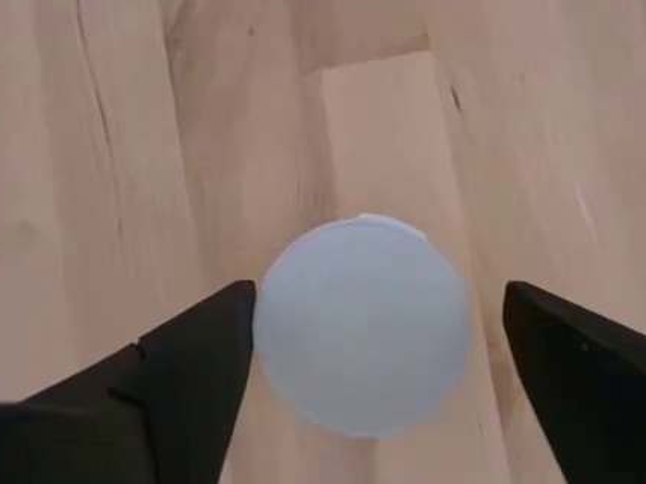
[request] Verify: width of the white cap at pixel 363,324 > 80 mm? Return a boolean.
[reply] false
